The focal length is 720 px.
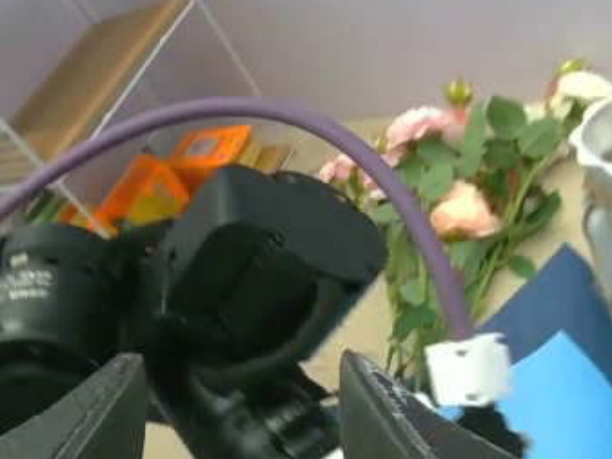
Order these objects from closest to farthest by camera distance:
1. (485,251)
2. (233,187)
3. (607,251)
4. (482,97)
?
(233,187) < (607,251) < (485,251) < (482,97)

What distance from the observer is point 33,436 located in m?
0.092

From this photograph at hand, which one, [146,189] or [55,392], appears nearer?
[55,392]

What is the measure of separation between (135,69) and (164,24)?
2.86 inches

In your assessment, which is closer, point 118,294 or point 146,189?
point 118,294

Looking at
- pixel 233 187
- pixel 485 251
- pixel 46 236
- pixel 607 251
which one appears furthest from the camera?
pixel 485 251

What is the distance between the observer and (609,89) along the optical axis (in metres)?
0.703

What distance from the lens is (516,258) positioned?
674mm

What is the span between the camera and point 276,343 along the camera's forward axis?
261 millimetres

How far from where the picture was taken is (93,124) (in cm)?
73.5

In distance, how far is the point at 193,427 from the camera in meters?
0.275

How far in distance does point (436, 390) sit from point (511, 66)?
65.0 centimetres

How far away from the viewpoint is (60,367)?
24.4 cm

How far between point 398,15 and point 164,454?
20.93 inches

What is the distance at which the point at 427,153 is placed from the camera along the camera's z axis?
28.56 inches

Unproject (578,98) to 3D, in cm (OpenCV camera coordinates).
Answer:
(25.4, -12.1, 70.1)

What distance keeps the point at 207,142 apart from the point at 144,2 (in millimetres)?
196

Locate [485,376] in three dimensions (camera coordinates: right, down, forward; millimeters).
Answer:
(51, 42, 207)

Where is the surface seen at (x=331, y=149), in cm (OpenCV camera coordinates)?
(3.1, -10.2, 93.9)

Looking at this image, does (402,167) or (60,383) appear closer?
(60,383)

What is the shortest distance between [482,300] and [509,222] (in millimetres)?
79

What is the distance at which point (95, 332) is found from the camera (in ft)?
0.831

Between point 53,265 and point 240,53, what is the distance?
73.3 cm
